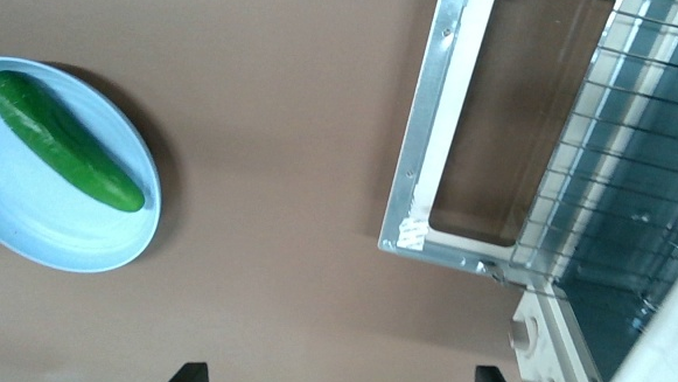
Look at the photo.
Question: What would it take, sideways and vertically, for the arm to point at the rack at <636, 164>? I need it in inches. Digits only. Use signs: + is right and down.
Answer: [8.8, -2.5]

Question: Along the approach axis only, how far from the fingertips to the rack at <636, 164>? I need it in inches. Digits only.
Answer: 9.0

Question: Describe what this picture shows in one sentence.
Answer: A green cucumber-like vegetable lies on a light blue plate on a tan surface, across from an open toaster oven with a glass door and a wire rack.

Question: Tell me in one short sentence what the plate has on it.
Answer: A long green vegetable that looks like a cucumber is on the plate.

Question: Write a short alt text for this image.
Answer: Green vegetable on blue plate near open toaster oven

